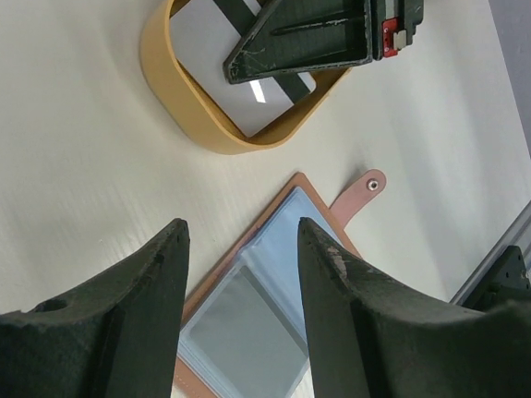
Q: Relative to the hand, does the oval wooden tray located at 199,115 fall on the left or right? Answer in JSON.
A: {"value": "left"}
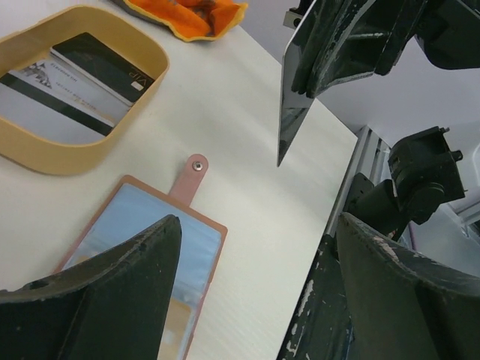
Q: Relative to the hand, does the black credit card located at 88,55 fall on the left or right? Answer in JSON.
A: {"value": "left"}
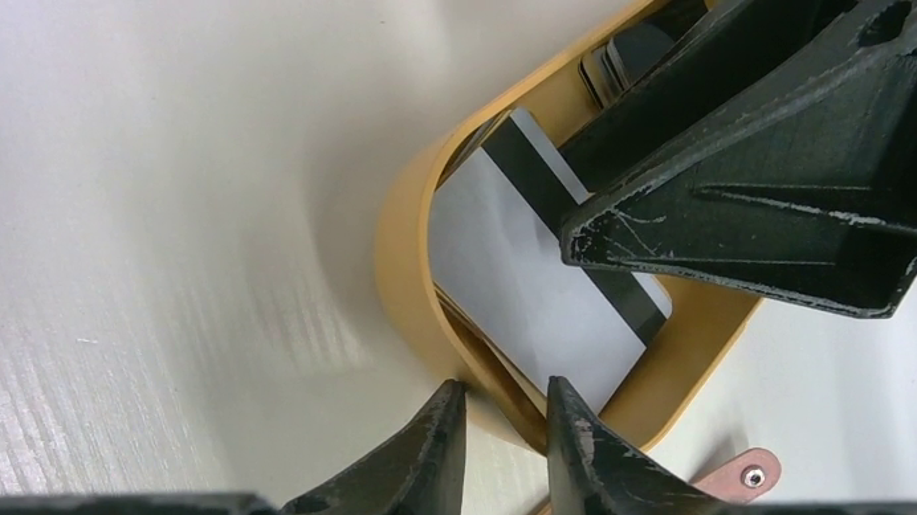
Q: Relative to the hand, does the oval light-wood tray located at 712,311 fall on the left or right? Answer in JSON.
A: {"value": "right"}
